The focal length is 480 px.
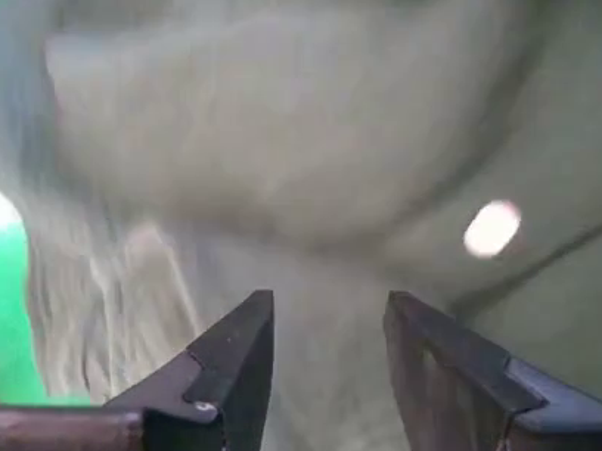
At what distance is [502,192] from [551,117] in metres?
0.024

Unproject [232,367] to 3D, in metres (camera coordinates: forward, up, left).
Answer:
(0.068, -0.020, 0.010)

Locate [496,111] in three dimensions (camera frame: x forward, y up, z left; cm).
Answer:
(13.7, 3.2, -5.4)

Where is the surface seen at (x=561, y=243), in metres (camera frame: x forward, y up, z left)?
(0.131, -0.005, -0.069)

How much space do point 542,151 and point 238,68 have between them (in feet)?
0.329

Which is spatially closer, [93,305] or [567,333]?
[567,333]

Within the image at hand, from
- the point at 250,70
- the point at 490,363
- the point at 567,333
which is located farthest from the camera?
the point at 250,70

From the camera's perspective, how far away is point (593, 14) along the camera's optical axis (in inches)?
5.13

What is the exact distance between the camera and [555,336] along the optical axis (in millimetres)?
128

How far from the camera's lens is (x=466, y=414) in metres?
0.068

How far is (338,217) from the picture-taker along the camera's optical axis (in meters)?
0.151

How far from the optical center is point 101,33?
196 millimetres

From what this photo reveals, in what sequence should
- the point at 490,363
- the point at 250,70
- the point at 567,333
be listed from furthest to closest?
1. the point at 250,70
2. the point at 567,333
3. the point at 490,363

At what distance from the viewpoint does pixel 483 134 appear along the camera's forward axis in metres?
0.138

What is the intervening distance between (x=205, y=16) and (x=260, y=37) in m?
0.027

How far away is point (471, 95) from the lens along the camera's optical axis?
0.448ft

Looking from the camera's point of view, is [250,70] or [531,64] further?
[250,70]

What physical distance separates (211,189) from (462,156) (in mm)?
84

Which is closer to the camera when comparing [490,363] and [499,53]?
[490,363]

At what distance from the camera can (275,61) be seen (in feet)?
0.531

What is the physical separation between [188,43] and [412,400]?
0.148 metres

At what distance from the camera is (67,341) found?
19.3 cm

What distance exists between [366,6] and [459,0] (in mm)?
29
